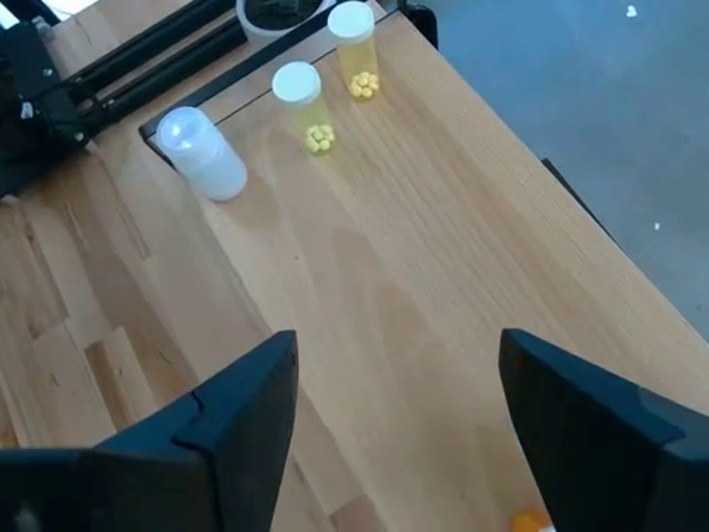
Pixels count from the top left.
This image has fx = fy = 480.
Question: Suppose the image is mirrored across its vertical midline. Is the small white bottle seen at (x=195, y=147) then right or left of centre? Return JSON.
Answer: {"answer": "right"}

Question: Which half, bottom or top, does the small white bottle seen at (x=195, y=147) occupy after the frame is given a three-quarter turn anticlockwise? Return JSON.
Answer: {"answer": "top"}

